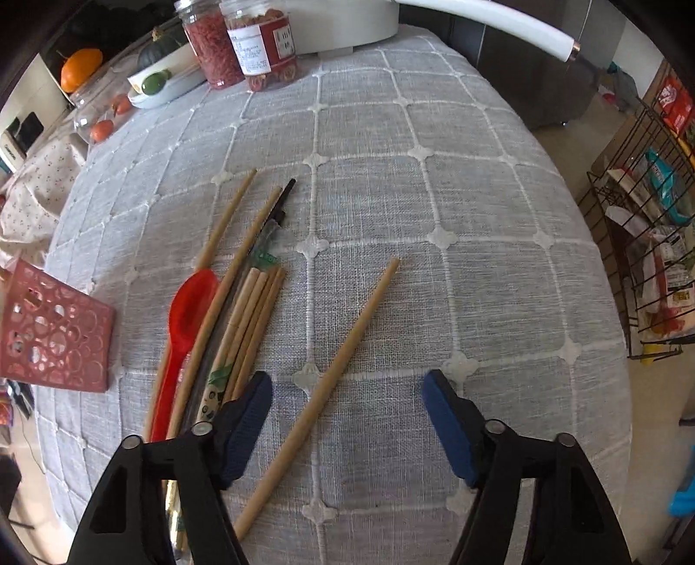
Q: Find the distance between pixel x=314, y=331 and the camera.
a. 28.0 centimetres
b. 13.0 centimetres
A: b.
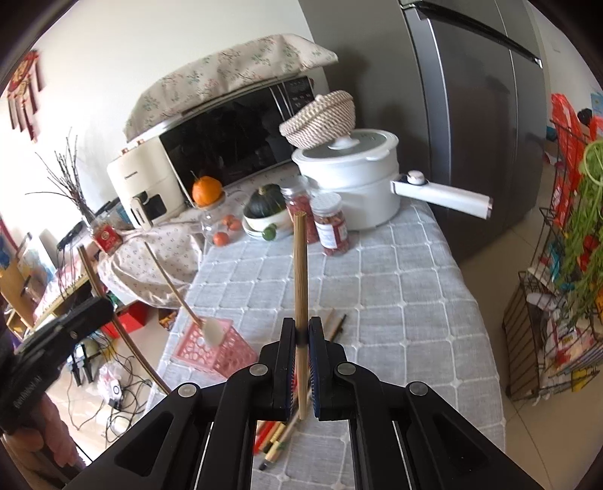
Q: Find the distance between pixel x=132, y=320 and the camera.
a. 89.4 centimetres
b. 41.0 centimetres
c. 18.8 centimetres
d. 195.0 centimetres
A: a.
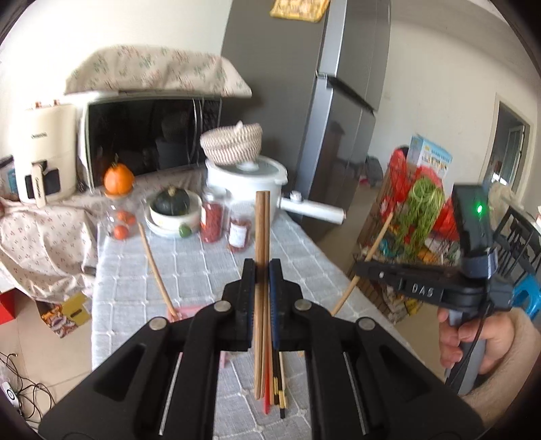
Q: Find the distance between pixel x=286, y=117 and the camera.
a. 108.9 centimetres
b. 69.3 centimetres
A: b.
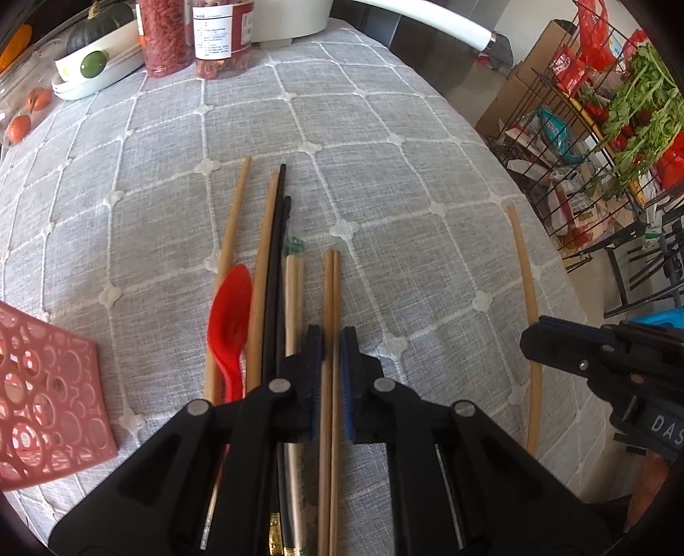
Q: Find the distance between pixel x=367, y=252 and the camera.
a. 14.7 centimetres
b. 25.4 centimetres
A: a.
